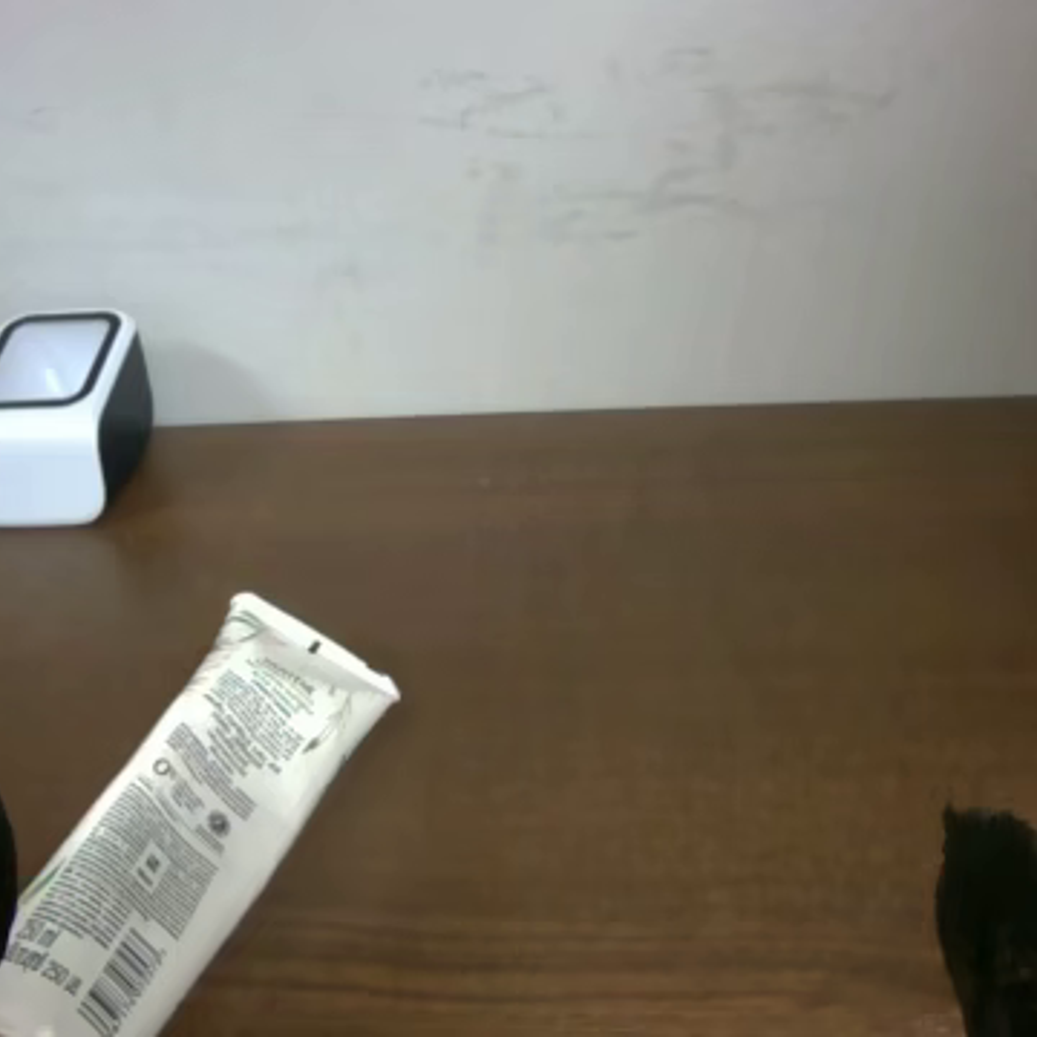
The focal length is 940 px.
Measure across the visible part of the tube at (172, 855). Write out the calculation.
True size: about 5.6 cm
Endpoints: (96, 801), (246, 908)
Size in the image = sqrt((246 - 96)^2 + (908 - 801)^2) = 184 px
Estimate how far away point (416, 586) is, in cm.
45.4
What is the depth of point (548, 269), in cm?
58.9
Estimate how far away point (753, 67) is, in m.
0.528
